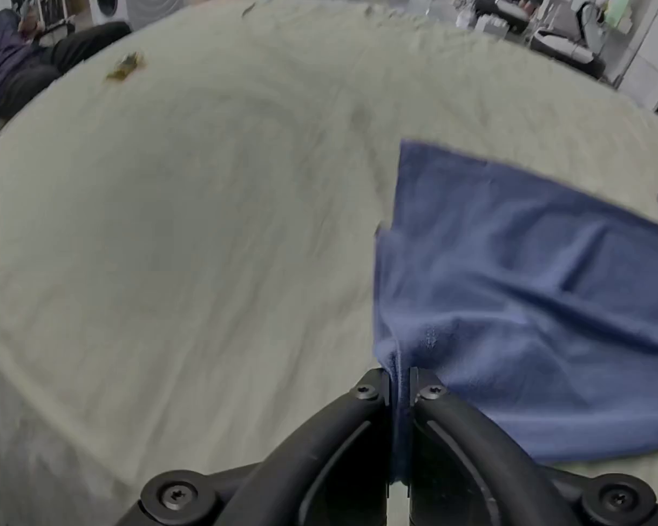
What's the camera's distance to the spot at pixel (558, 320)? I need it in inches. Approximately 7.5 in.
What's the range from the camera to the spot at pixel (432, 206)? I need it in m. Approximately 0.257 m.
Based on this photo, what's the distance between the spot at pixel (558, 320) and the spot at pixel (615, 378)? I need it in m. Approximately 0.070 m.
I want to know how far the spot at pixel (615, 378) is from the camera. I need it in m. Approximately 0.153 m.
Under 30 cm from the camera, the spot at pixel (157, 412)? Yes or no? Yes.
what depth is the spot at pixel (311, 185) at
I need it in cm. Approximately 26.6 cm.
